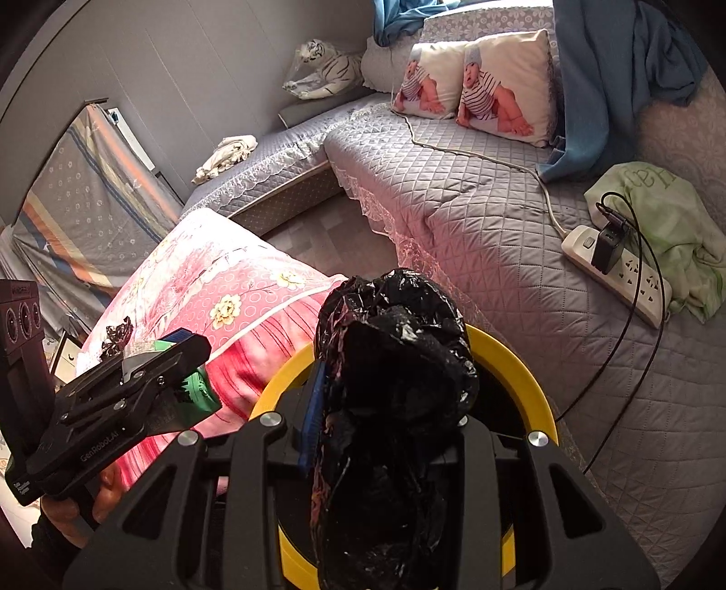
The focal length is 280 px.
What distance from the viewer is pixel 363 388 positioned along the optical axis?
88 mm

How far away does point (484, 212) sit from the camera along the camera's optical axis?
45.7 cm

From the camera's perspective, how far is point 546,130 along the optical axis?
54.9 cm

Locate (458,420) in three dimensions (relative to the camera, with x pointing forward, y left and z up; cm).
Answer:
(7.6, -2.9, -3.9)

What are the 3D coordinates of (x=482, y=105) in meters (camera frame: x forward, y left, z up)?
(0.670, -0.375, 0.597)

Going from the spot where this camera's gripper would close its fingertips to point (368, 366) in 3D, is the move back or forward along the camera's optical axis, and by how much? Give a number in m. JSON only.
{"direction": "back", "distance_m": 0.044}

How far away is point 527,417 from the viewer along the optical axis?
0.546 ft

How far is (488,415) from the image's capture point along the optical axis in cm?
20.9

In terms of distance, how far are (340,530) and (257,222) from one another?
159.7cm

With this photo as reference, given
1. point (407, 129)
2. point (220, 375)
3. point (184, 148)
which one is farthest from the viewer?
point (184, 148)

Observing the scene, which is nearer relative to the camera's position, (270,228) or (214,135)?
(270,228)

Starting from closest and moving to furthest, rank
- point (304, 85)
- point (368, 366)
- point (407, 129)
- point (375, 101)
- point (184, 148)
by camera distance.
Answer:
1. point (368, 366)
2. point (407, 129)
3. point (375, 101)
4. point (304, 85)
5. point (184, 148)

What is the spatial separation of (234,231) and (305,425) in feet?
1.737

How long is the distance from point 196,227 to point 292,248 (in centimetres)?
84.6

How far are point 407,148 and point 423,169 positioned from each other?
0.169 metres

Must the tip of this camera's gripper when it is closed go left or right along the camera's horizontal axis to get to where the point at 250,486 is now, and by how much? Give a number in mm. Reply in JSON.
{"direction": "left", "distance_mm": 28}

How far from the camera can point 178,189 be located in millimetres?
1900

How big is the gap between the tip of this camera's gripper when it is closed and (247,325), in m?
0.207

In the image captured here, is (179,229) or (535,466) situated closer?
(535,466)

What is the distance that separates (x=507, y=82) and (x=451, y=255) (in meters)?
0.598

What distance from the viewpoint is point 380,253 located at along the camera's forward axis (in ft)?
3.788

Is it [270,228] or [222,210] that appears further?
[270,228]

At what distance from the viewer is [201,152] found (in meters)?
1.804

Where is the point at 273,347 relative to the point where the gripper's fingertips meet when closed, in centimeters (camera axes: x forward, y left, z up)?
(15.1, 9.6, -1.9)

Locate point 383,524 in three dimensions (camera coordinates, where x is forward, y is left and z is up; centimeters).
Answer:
(7.4, -0.7, -8.1)

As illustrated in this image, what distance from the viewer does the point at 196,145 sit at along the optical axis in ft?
5.730

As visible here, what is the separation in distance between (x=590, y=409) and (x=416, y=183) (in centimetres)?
55.7
